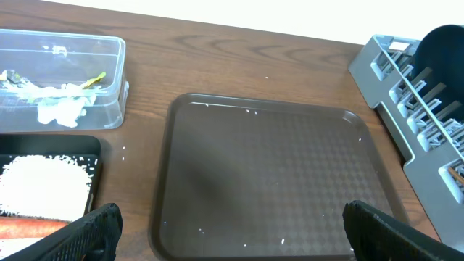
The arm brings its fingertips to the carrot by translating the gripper 261 mm to the left, 158 mm down and 131 mm forward.
